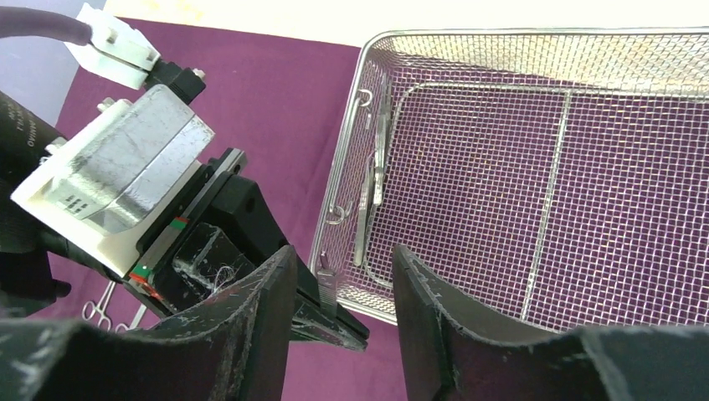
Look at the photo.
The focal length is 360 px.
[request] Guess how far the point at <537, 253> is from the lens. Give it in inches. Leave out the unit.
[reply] 12.2
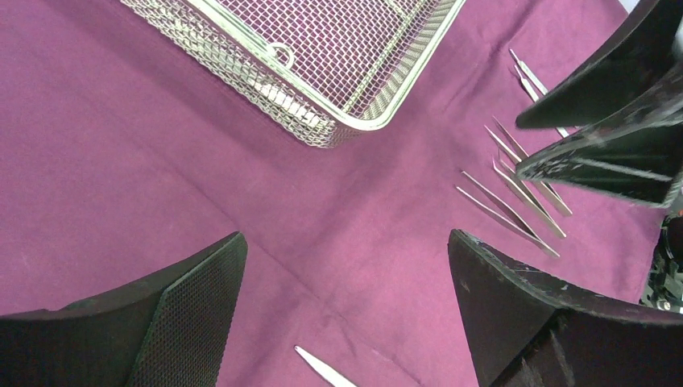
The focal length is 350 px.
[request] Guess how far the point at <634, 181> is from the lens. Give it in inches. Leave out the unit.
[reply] 7.7
